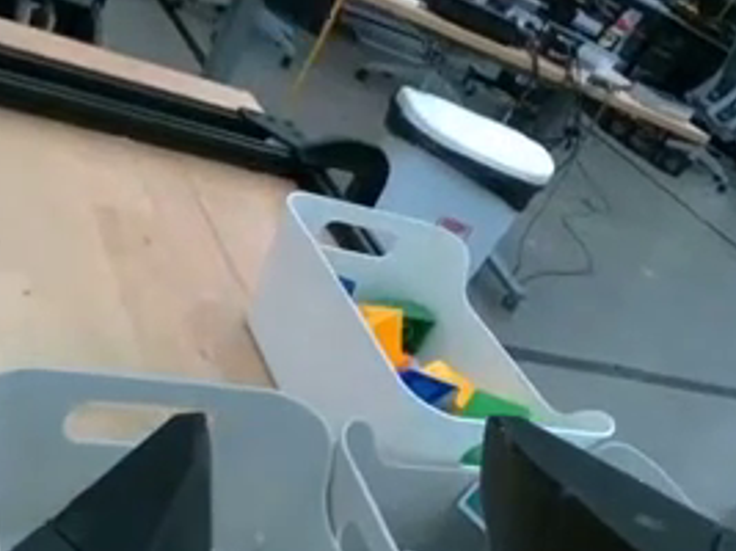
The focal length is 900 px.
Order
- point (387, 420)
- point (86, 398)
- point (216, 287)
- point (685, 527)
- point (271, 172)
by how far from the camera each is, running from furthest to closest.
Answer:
point (271, 172) → point (216, 287) → point (387, 420) → point (86, 398) → point (685, 527)

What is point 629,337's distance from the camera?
3.414m

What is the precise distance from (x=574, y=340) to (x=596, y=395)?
0.317 metres

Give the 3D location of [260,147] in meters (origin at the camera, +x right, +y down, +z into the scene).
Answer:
(-0.092, -0.106, 0.740)

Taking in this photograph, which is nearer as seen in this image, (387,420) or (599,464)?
(599,464)

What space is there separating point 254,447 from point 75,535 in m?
0.282

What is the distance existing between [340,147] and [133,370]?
0.377 m

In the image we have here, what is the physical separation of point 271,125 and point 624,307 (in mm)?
3107

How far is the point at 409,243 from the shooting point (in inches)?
23.24

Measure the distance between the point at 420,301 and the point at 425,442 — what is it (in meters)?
0.211

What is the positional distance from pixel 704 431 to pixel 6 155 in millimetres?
2877

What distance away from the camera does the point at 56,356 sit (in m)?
0.423

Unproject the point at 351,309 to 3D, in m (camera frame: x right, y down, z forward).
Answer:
(-0.010, 0.017, 0.443)

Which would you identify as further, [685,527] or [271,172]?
[271,172]

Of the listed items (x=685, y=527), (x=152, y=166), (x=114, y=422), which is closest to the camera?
(x=685, y=527)

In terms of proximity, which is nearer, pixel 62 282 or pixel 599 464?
pixel 599 464

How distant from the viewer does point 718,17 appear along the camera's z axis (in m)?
5.337

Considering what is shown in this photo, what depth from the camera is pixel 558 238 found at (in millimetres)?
4034

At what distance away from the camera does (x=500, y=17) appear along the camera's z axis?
2.860 metres

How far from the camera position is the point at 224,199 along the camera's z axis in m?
0.666

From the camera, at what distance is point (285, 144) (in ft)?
2.524

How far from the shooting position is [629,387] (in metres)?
3.059

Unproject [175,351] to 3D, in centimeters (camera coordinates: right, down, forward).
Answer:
(-10.6, 4.1, 47.7)
